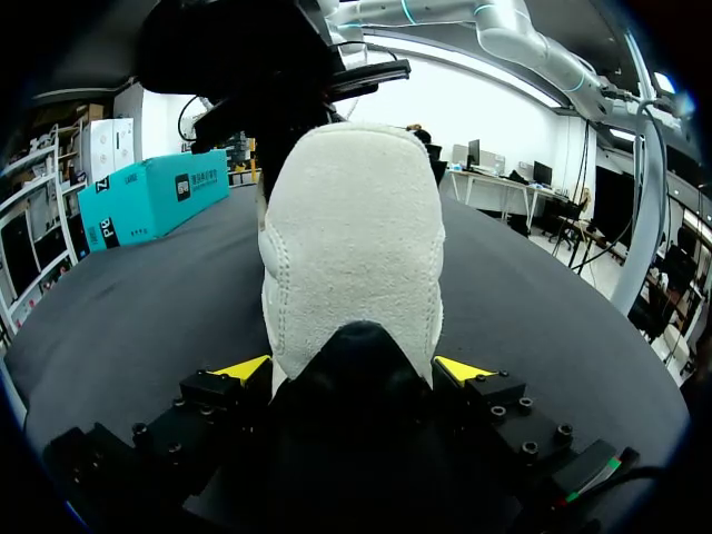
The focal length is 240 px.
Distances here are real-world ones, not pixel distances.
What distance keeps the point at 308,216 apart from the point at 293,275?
2.0 cm

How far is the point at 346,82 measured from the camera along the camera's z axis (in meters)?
0.091

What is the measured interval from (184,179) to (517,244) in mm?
669

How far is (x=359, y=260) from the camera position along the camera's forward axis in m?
0.073

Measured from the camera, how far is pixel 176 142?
92.29 inches

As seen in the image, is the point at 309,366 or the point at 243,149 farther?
the point at 243,149

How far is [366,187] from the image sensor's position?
0.233 feet

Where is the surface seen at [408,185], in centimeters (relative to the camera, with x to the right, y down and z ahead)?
(1.8, -2.9, 7.2)

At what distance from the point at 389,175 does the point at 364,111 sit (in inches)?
128.29

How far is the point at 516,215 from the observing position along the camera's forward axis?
3.451 metres

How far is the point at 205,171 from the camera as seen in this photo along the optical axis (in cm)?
47.9

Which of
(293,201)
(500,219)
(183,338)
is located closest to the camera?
(293,201)

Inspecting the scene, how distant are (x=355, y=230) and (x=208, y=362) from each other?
12.8 cm

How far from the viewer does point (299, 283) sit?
75 mm

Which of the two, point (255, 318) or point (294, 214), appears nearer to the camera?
point (294, 214)

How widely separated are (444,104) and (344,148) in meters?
3.688

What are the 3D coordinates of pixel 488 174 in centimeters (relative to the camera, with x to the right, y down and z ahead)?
(190.5, -139.3, 271.7)

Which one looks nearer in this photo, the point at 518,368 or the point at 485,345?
the point at 518,368

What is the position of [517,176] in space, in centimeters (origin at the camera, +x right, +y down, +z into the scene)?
(255.6, -150.4, 278.7)

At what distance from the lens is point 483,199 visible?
10.896 ft

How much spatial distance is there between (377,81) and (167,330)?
223mm

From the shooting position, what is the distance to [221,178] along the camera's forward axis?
58.4 centimetres

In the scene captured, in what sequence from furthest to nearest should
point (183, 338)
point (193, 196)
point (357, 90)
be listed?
point (193, 196) > point (183, 338) > point (357, 90)
